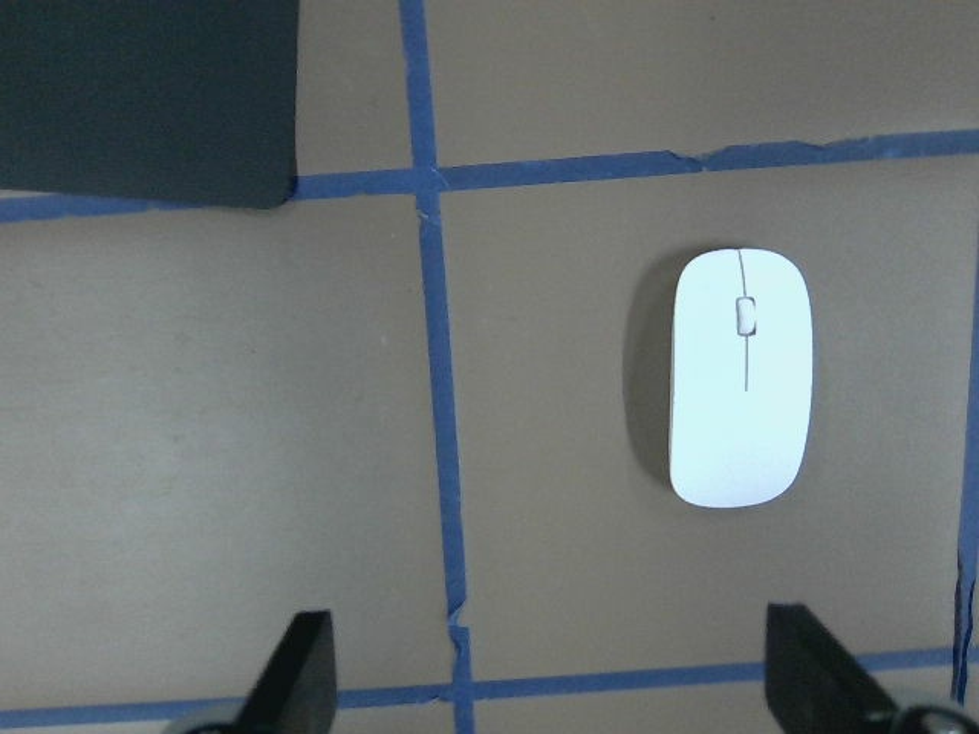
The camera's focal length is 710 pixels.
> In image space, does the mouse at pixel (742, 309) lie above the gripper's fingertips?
Yes.
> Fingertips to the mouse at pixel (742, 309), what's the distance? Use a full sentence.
The mouse at pixel (742, 309) is located 18 centimeters from the end effector's fingertips.
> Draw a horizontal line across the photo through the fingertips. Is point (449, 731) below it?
Yes.
